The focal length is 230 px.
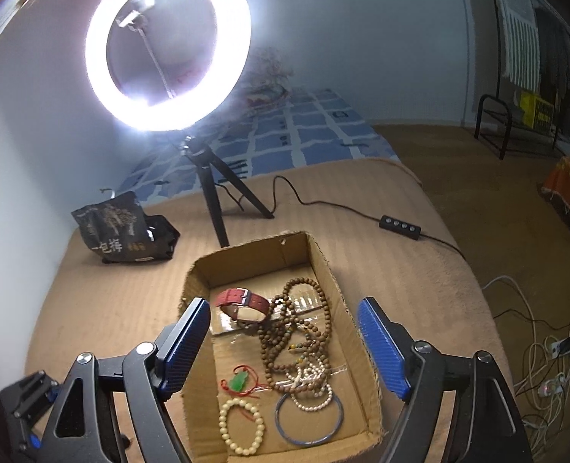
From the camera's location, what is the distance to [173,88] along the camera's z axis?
0.769 ft

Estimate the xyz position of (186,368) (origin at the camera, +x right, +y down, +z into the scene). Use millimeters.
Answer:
(-39, 55, 76)

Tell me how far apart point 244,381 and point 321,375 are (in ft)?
0.289

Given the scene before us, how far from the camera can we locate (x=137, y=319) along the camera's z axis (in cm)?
31.2

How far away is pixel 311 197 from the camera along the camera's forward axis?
450 millimetres

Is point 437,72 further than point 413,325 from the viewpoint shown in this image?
Yes

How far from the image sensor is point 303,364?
0.229 meters

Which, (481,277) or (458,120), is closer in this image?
(481,277)

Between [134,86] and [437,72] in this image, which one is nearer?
[134,86]

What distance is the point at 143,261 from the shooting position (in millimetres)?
400

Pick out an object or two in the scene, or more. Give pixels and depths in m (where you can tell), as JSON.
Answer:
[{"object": "red watch", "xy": [243, 303], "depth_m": 0.236}, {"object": "black tripod", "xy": [210, 188], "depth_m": 0.334}, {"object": "blue bangle", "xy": [310, 419]}, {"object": "cream bead bracelet", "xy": [241, 426]}, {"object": "black snack bag", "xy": [125, 229], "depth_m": 0.364}, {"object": "open cardboard box", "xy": [247, 259], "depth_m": 0.313}]

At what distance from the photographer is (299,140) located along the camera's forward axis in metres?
0.688

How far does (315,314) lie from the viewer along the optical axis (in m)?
0.272

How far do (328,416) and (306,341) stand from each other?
0.307 ft

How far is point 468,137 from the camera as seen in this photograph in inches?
48.86

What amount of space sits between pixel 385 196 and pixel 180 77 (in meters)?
0.395

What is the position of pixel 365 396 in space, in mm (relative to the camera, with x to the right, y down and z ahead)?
(79, 160, 176)

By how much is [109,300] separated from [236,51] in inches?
18.32
